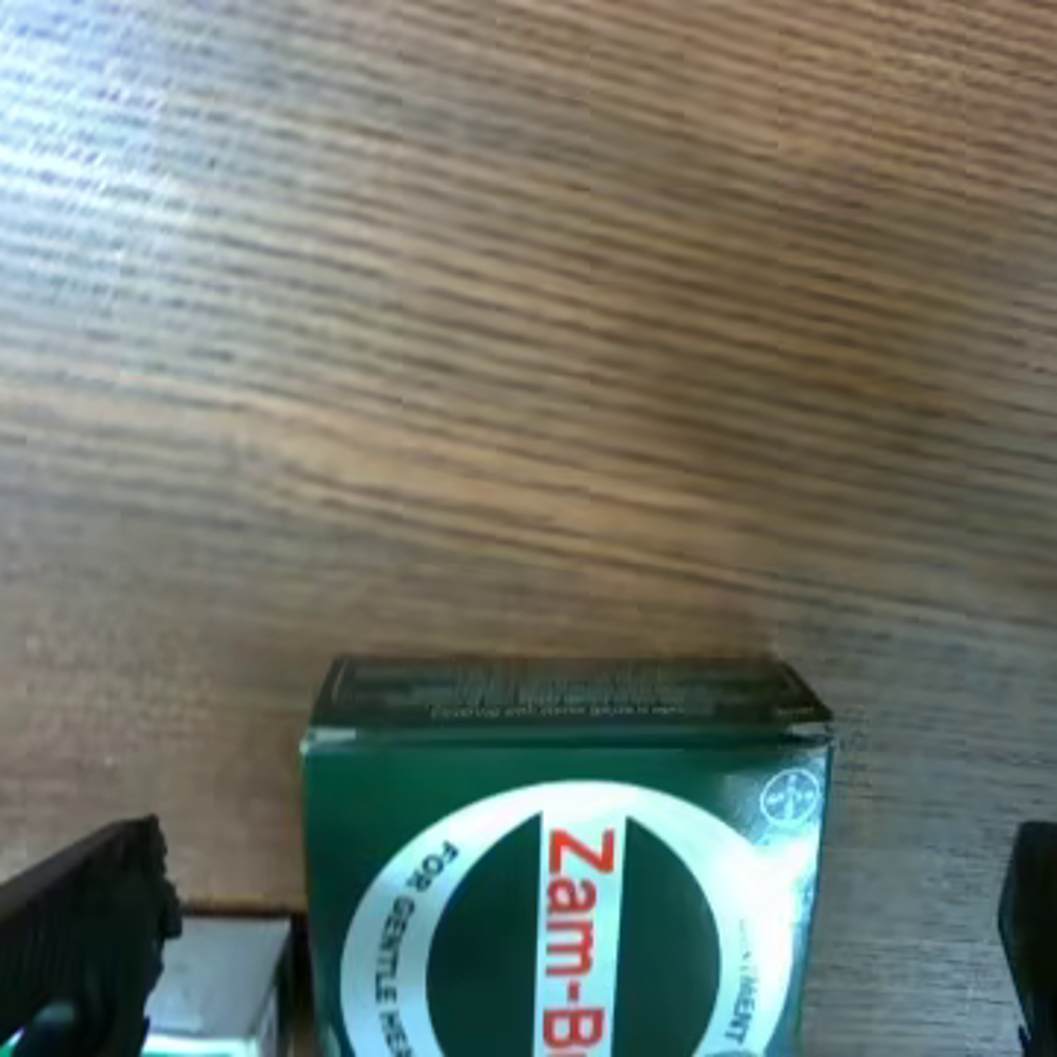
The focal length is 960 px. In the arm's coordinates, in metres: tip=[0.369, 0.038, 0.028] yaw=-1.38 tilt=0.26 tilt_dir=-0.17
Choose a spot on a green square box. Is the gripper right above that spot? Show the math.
Green square box: at (568, 805)
Spot straight below the gripper: (572, 797)
Error right in the picture ~ 0.000 m
Error up in the picture ~ -0.002 m
Picture right, in the arm's axes = (cos(yaw), sin(yaw)) = (cos(-1.38), sin(-1.38)) = (0.190, -0.982)
Picture up, in the arm's axes = (-sin(yaw), cos(yaw)) = (0.982, 0.190)
Move = error right * picture right + error up * picture up = 0.000 * (0.190, -0.982) + (-0.002) * (0.982, 0.190) = (-0.002, 0.000) m
Target = tip + move = (0.369, 0.038) + (-0.002, 0.000) = (0.367, 0.038) m
Distance to move = sqrt((-0.002)**2 + 0.000**2) = 0.002 m
Lined up (within 0.02 m)? 0.002 < 0.02, so yes
